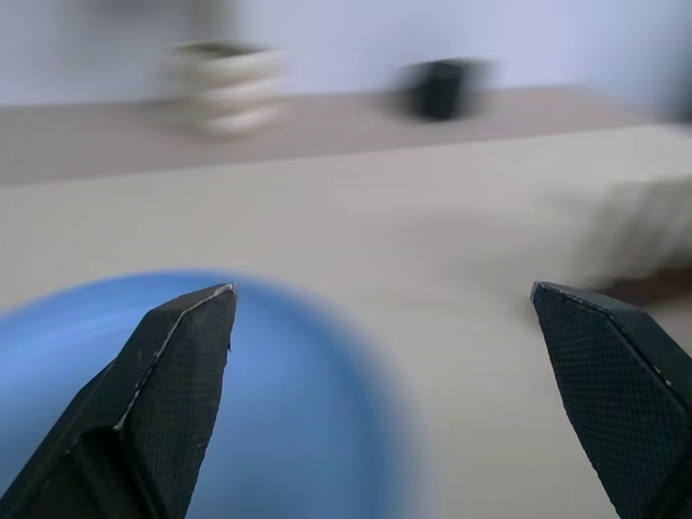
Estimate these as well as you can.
1. Tell me which of the point at (362, 389) and the point at (106, 288) sits nearer to the lens.
a) the point at (362, 389)
b) the point at (106, 288)
a
2. Camera distance of the point at (588, 341)?
a) 0.080 meters
b) 0.289 meters
c) 0.122 meters
d) 0.188 meters
a
3. What's the camera depth reading for the point at (636, 67)?
a) 1.927 meters
b) 0.889 meters
b
